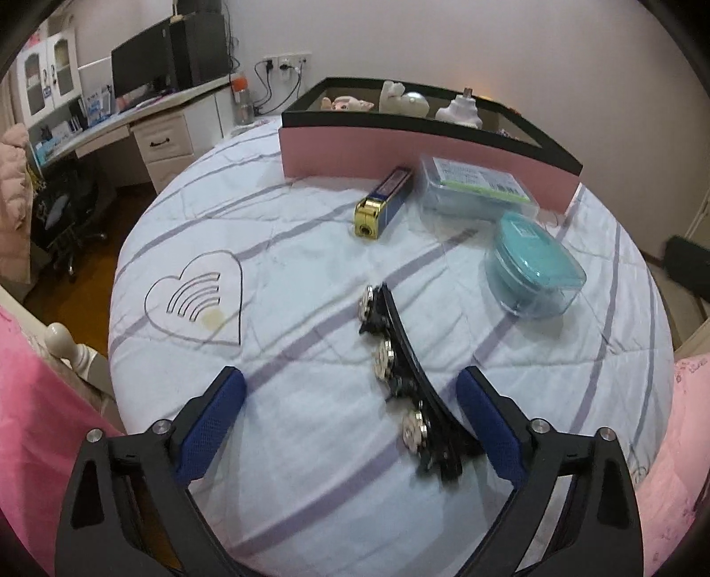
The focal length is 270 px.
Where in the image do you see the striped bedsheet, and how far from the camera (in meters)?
(310, 248), 0.155 meters

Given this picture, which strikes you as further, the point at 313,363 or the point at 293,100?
the point at 293,100

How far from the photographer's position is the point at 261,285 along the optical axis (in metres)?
0.137

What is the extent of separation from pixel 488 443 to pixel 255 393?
9.1 cm

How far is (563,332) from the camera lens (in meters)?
0.122

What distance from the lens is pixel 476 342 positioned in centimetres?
12.0

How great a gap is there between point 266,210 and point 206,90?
43.68 inches

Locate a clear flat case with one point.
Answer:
[474, 186]

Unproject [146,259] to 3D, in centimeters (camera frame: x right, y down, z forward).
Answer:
(-13.7, -2.2, 14.7)

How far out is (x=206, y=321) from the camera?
12.2 cm

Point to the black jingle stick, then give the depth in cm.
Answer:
[401, 368], 10.5 cm

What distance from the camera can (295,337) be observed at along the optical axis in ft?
0.391

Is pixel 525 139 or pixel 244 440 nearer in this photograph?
pixel 244 440

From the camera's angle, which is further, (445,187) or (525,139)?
(525,139)

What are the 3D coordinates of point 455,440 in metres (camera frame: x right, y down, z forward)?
(0.040, 0.056, 0.086)

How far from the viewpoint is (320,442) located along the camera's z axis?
0.091 meters

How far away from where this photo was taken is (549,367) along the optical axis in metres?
0.109

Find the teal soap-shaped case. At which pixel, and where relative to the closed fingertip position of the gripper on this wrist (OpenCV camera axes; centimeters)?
(532, 270), offset (9.1, -4.5, -1.7)

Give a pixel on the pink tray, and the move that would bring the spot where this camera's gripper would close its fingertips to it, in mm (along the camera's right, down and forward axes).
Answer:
(399,142), offset (39, -150, 55)

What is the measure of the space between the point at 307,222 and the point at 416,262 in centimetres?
7.3

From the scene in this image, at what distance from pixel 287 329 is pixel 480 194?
14.4 cm

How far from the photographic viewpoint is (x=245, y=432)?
92 millimetres
